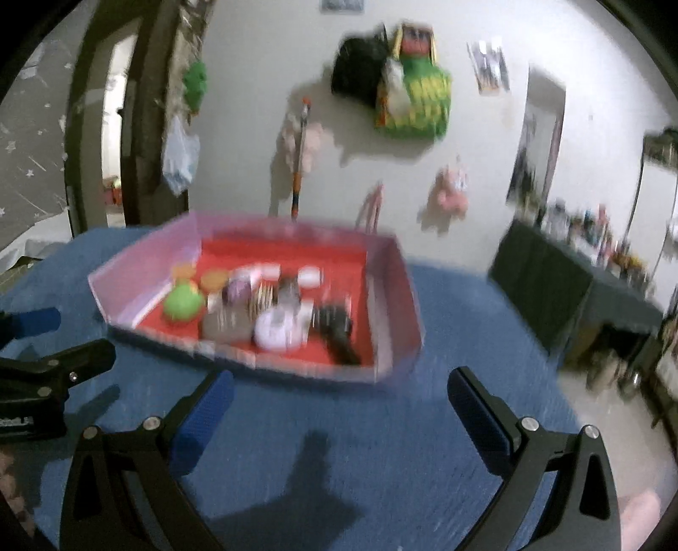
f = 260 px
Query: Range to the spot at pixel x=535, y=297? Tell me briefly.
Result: The camera is 94.3 cm from the spot at pixel x=535, y=297.
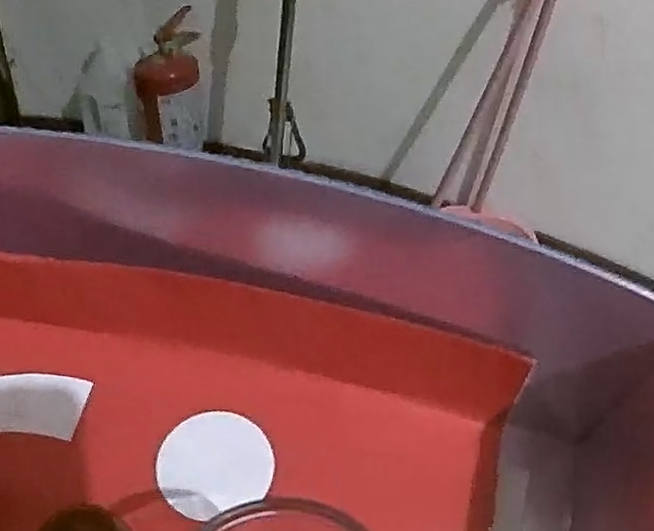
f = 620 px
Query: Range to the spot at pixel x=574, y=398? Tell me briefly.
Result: The camera is 15.8 cm from the spot at pixel x=574, y=398.
